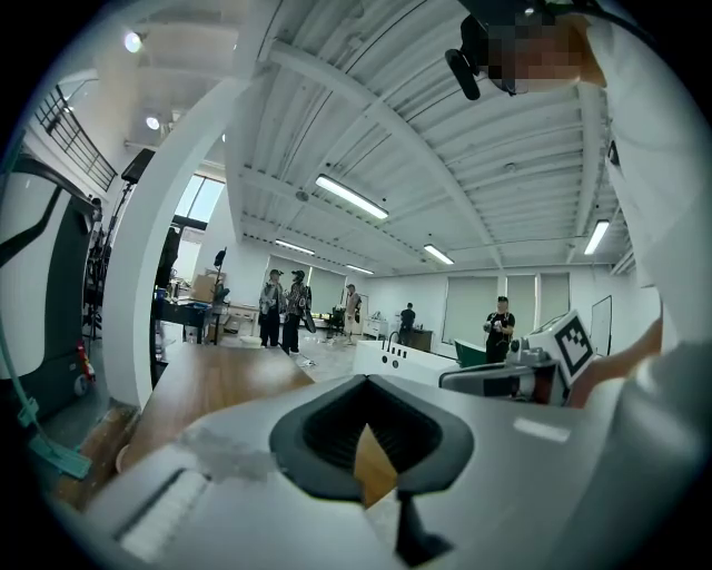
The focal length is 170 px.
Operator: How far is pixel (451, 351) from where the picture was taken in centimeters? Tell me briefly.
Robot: It's 409 centimetres away.
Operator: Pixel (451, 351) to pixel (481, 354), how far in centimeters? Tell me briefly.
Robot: ~87 centimetres
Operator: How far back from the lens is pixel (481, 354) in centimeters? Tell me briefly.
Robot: About 332 centimetres from the camera.
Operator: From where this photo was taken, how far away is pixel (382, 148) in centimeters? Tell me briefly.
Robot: Around 162 centimetres.
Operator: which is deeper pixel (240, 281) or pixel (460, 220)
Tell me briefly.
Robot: Pixel (240, 281) is deeper.
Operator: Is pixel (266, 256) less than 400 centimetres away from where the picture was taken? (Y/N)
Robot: N
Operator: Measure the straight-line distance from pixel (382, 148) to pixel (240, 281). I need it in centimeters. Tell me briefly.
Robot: They're about 551 centimetres apart.
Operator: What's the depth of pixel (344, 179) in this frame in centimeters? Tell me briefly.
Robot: Roughly 223 centimetres from the viewpoint.
